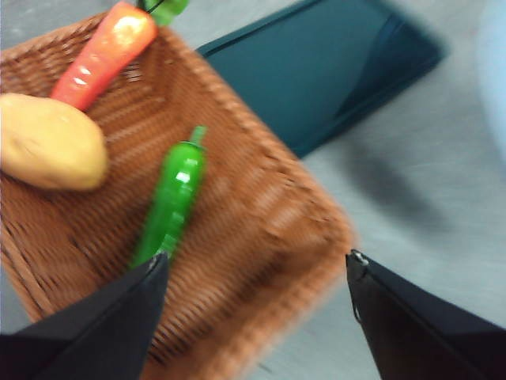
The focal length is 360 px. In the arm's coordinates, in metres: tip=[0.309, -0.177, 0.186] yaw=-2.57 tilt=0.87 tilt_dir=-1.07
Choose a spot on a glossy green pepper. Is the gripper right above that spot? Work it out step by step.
Glossy green pepper: at (170, 203)
Going straight down, the gripper lands at: (247, 326)
Gap right in the image ≈ -0.059 m
Gap up in the image ≈ 0.091 m
Image right, in the arm's axes = (cos(yaw), sin(yaw)) = (cos(-2.57), sin(-2.57)) = (-0.841, -0.541)
Image up, in the arm's axes = (-sin(yaw), cos(yaw)) = (0.541, -0.841)
Move = gap right * image right + gap up * image up = -0.059 * (-0.841, -0.541) + 0.091 * (0.541, -0.841) = (0.099, -0.045) m
New position = tip + move = (0.309, -0.177) + (0.099, -0.045) = (0.408, -0.222) m
Length of the move = sqrt(0.099^2 + (-0.045)^2) = 0.109 m
Lined up (within 0.02 m)? 0.109 >= 0.02, so no
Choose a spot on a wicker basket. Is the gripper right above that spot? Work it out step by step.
Wicker basket: at (261, 197)
Going straight down, the gripper lands at: (247, 326)
Gap right in the image ≈ 0.012 m
Gap up in the image ≈ 0.105 m
Image right, in the arm's axes = (cos(yaw), sin(yaw)) = (cos(-2.57), sin(-2.57)) = (-0.841, -0.541)
Image up, in the arm's axes = (-sin(yaw), cos(yaw)) = (0.541, -0.841)
Move = gap right * image right + gap up * image up = 0.012 * (-0.841, -0.541) + 0.105 * (0.541, -0.841) = (0.047, -0.095) m
New position = tip + move = (0.309, -0.177) + (0.047, -0.095) = (0.356, -0.272) m
Length of the move = sqrt(0.047^2 + (-0.095)^2) = 0.106 m
Lined up (within 0.02 m)? 0.106 >= 0.02, so no
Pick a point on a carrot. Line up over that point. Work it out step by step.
Carrot: at (103, 51)
Going straight down, the gripper lands at: (247, 326)
Gap right in the image ≈ -0.124 m
Gap up in the image ≈ 0.219 m
Image right, in the arm's axes = (cos(yaw), sin(yaw)) = (cos(-2.57), sin(-2.57)) = (-0.841, -0.541)
Image up, in the arm's axes = (-sin(yaw), cos(yaw)) = (0.541, -0.841)
Move = gap right * image right + gap up * image up = -0.124 * (-0.841, -0.541) + 0.219 * (0.541, -0.841) = (0.223, -0.117) m
New position = tip + move = (0.309, -0.177) + (0.223, -0.117) = (0.532, -0.294) m
Length of the move = sqrt(0.223^2 + (-0.117)^2) = 0.252 m
Lined up to begin with (within 0.02 m)? 0.252 >= 0.02, so no
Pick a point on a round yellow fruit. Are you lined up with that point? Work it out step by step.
Round yellow fruit: at (48, 150)
Going straight down, the gripper lands at: (247, 326)
Gap right in the image ≈ -0.145 m
Gap up in the image ≈ 0.119 m
Image right, in the arm's axes = (cos(yaw), sin(yaw)) = (cos(-2.57), sin(-2.57)) = (-0.841, -0.541)
Image up, in the arm's axes = (-sin(yaw), cos(yaw)) = (0.541, -0.841)
Move = gap right * image right + gap up * image up = -0.145 * (-0.841, -0.541) + 0.119 * (0.541, -0.841) = (0.186, -0.022) m
New position = tip + move = (0.309, -0.177) + (0.186, -0.022) = (0.495, -0.199) m
Length of the move = sqrt(0.186^2 + (-0.022)^2) = 0.187 m
Lined up (within 0.02 m)? 0.187 >= 0.02, so no
